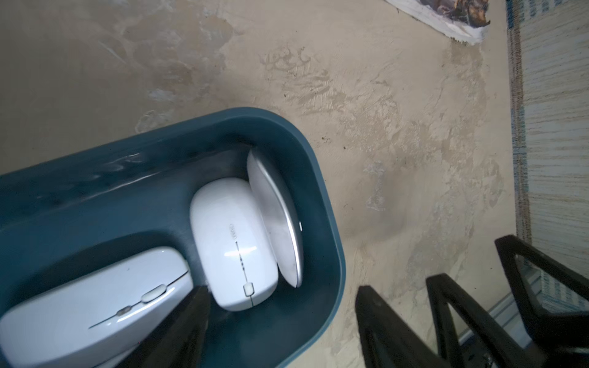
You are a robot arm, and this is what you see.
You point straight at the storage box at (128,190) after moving 11 centimeters left and 1 centimeter up.
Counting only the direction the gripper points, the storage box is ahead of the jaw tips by 7 centimeters.
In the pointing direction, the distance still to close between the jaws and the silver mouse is 6 centimeters.
